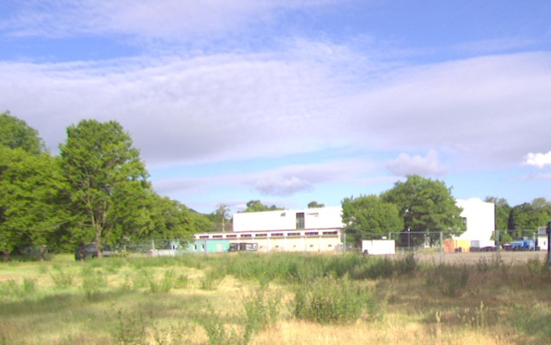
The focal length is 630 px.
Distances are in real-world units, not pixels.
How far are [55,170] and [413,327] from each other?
46934 mm

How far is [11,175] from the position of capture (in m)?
62.1

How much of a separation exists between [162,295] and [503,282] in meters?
10.3

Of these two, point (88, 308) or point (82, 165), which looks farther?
point (82, 165)

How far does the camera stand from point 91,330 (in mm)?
11880

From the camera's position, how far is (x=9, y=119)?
8423 centimetres

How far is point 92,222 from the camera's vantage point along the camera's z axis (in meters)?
53.9

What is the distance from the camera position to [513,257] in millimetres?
16671

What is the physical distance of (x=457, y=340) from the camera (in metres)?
7.91

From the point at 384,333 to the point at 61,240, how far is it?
53588 mm

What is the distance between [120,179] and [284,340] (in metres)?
44.6

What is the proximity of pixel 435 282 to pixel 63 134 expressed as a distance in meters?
43.3

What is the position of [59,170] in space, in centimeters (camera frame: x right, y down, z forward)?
(-1633, 11, 5272)

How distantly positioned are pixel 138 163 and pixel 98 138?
4000 mm

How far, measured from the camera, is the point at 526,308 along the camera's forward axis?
35.9 feet

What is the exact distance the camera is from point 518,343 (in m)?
7.61

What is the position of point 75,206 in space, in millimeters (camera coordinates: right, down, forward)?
(-16203, 2913, 56033)

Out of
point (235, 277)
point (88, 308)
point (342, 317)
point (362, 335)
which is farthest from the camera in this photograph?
point (235, 277)

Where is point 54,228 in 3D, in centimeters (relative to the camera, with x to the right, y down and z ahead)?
(-1631, 428, 5101)

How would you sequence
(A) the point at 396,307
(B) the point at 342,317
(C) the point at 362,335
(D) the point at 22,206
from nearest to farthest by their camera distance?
(C) the point at 362,335
(B) the point at 342,317
(A) the point at 396,307
(D) the point at 22,206

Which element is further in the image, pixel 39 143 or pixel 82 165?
pixel 39 143

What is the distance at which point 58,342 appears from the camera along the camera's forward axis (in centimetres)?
1025

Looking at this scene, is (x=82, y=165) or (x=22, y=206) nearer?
(x=82, y=165)
